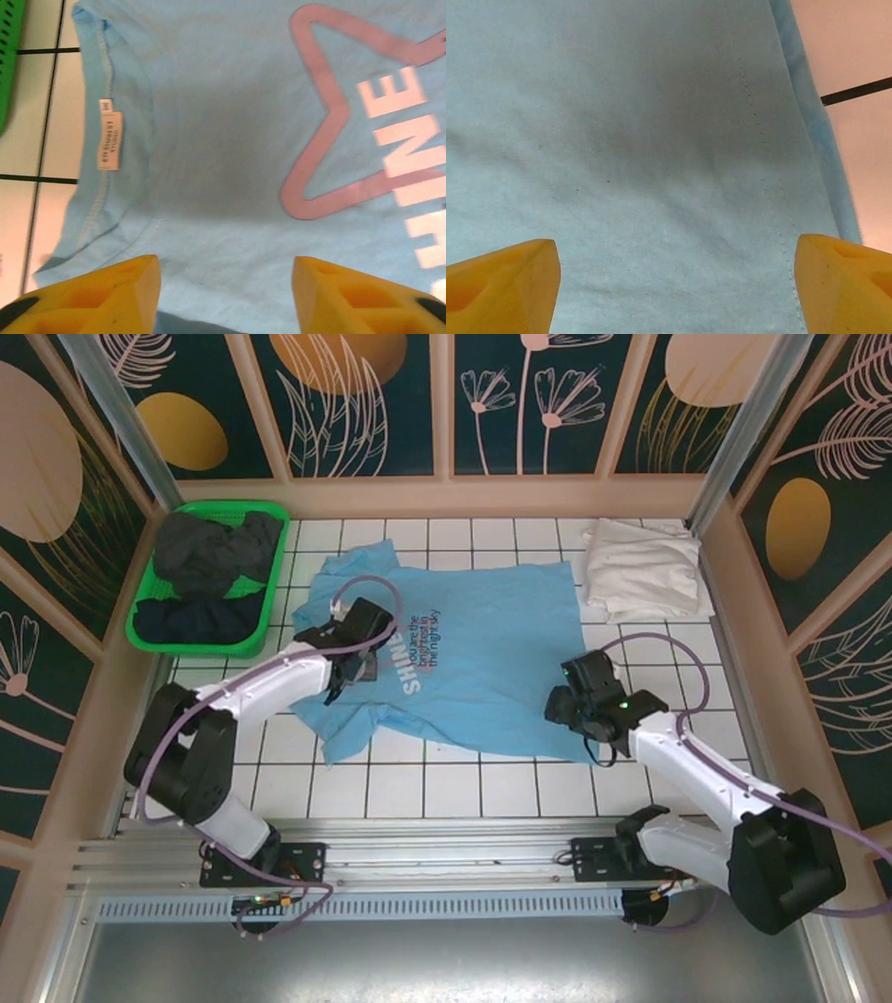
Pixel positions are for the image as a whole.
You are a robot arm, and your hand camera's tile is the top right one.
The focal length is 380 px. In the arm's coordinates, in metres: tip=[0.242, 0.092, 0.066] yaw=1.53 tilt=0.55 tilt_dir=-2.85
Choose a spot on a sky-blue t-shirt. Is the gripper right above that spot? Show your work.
Sky-blue t-shirt: at (554, 30)
Going straight down, the gripper lands at: (702, 213)
Offset right in the image: about -0.062 m
Offset up in the image: about 0.078 m
Image right, in the arm's axes = (cos(yaw), sin(yaw)) = (cos(1.53), sin(1.53)) = (0.041, 0.999)
Image up, in the arm's axes = (-sin(yaw), cos(yaw)) = (-0.999, 0.041)
Move = offset right * image right + offset up * image up = -0.062 * (0.041, 0.999) + 0.078 * (-0.999, 0.041) = (-0.080, -0.059) m
Goal = tip + move = (0.242, 0.092) + (-0.080, -0.059) = (0.162, 0.033) m
Distance to move = sqrt((-0.080)^2 + (-0.059)^2) = 0.099 m
Lined up (within 0.02 m)? 0.099 >= 0.02, so no
